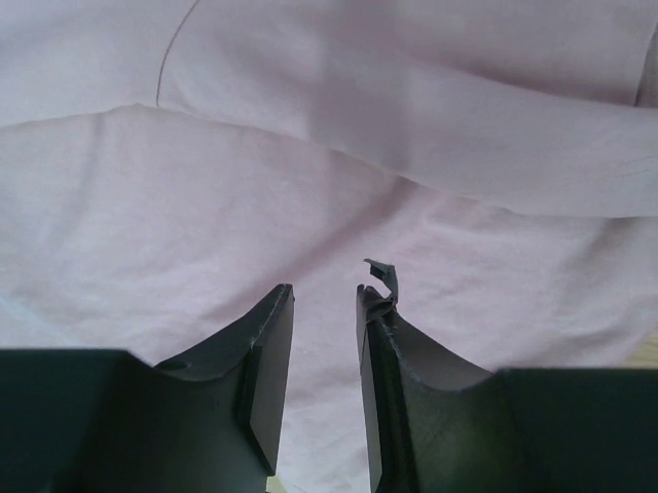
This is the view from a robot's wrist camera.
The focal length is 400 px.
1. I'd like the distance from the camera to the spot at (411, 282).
about 21.9 centimetres
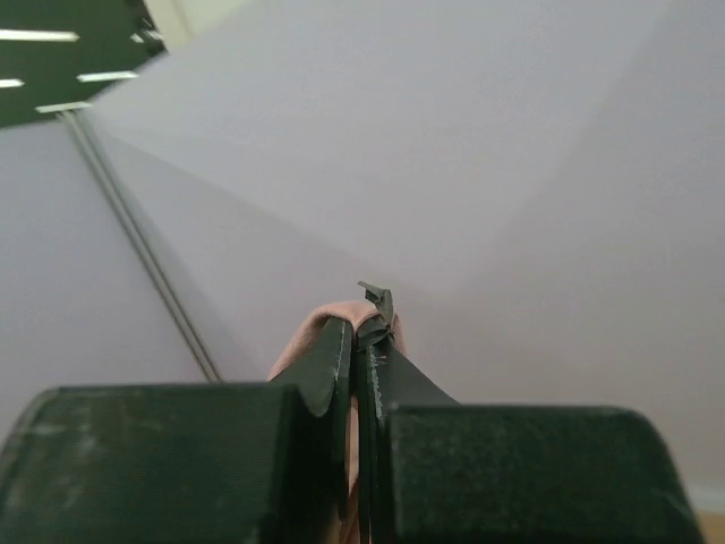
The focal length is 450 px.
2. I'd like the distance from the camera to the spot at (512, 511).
about 3.0 centimetres
